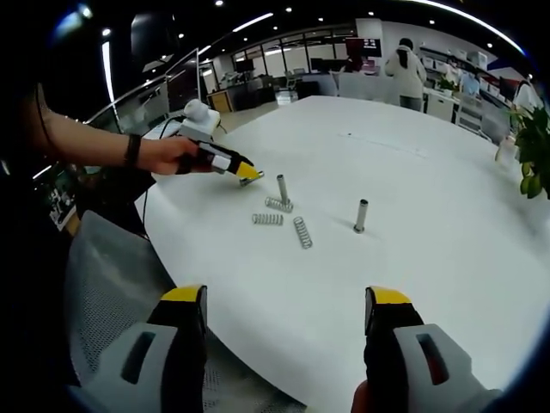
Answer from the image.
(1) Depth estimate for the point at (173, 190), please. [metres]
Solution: Approximately 0.459 m
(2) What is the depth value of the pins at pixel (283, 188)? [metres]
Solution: Approximately 0.306 m
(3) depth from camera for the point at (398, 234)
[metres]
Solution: Approximately 0.238 m
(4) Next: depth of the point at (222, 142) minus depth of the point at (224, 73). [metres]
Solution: Approximately -3.806 m
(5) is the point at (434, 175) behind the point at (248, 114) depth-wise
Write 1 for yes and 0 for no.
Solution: 0
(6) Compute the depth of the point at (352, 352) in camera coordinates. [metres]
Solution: Approximately 0.144 m
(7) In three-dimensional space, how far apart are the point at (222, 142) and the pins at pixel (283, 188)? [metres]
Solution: Approximately 0.469 m
